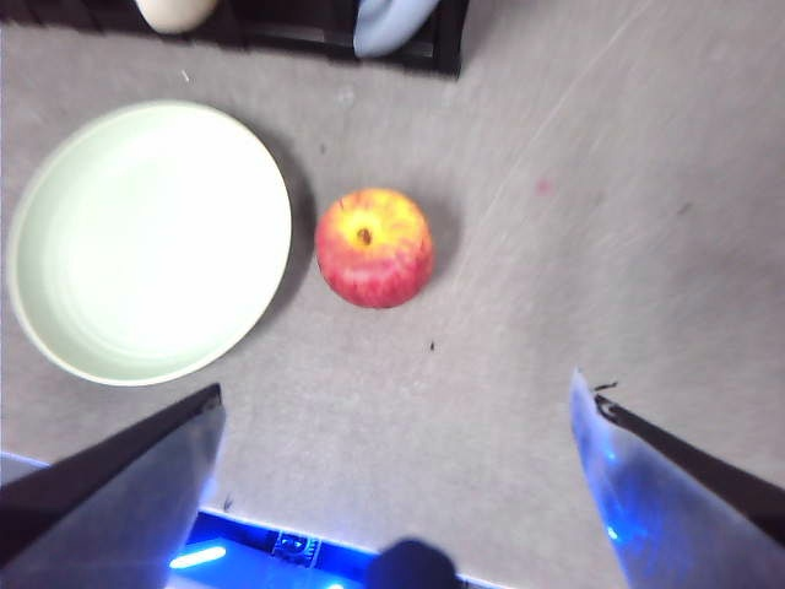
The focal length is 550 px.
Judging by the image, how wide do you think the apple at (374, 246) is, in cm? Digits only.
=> 6.9
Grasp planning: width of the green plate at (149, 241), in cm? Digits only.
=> 20.2
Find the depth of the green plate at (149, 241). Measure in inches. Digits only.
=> 15.7
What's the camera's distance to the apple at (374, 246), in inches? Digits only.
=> 12.4
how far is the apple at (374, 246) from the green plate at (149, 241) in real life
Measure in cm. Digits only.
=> 18.6
